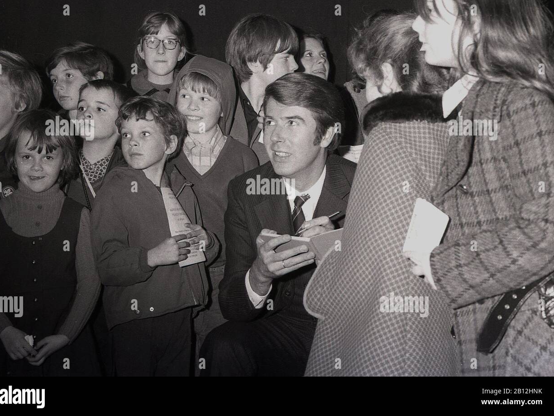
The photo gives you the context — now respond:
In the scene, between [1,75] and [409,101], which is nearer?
[409,101]

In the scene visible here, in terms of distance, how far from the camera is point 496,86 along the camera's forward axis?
4.83 feet

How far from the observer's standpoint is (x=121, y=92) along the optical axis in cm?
257

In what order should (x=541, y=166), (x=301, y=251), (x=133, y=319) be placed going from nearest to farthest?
1. (x=541, y=166)
2. (x=301, y=251)
3. (x=133, y=319)

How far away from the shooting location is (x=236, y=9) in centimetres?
274

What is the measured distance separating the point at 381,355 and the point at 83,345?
1.41 meters

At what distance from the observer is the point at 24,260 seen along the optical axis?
7.88 ft

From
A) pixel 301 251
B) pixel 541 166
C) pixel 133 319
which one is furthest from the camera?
pixel 133 319

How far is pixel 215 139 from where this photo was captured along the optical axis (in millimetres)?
2539

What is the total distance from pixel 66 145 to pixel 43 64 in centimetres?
57

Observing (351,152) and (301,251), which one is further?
(351,152)

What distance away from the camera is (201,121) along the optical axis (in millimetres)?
2513

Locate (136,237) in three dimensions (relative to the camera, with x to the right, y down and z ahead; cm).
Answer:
(-57, 12, 238)

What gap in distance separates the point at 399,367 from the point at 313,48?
5.54 ft

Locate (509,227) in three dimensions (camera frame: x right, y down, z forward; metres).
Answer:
(0.54, 0.05, 1.39)

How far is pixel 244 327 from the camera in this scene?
7.34 feet

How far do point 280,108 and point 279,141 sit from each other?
128 mm

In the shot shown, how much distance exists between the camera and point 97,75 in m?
2.68

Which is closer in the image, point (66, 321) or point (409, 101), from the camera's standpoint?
point (409, 101)

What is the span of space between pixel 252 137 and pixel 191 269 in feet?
2.12

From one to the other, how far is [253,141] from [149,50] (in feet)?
2.12

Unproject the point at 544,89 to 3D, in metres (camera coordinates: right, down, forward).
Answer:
(0.65, -0.28, 1.44)

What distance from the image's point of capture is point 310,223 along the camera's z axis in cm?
211
